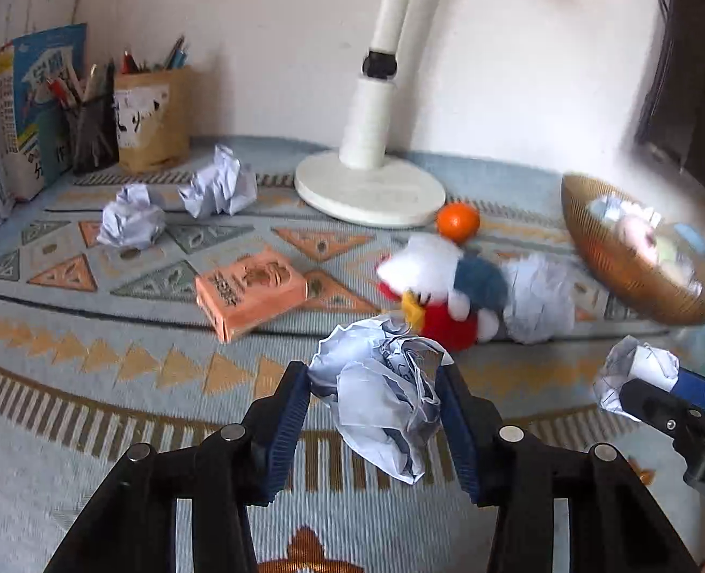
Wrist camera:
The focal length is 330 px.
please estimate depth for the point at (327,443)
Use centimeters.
14.0 cm or so.
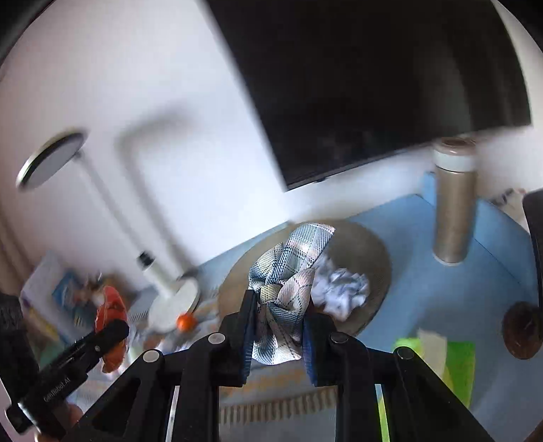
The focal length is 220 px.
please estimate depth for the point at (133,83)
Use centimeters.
32.6 cm or so.
